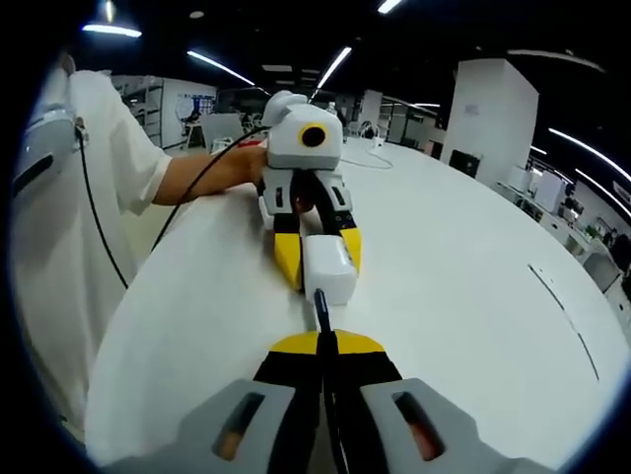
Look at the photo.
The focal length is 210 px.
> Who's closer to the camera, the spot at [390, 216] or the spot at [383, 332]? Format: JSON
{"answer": "spot at [383, 332]"}
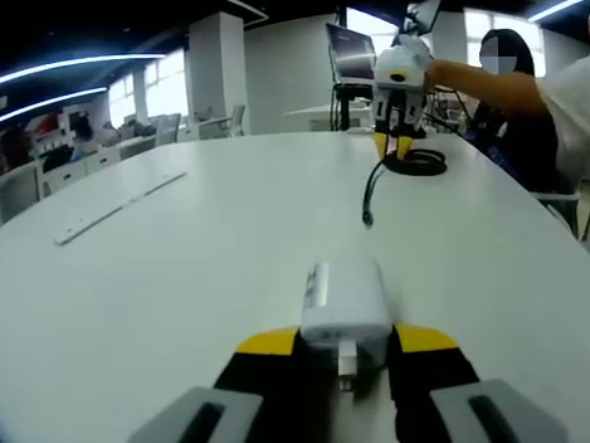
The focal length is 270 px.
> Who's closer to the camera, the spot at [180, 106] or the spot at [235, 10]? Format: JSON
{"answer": "spot at [235, 10]"}
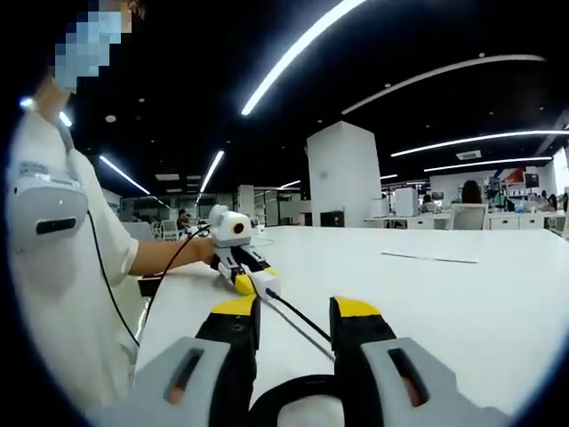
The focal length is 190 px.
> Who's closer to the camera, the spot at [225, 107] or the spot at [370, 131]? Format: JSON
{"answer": "spot at [225, 107]"}
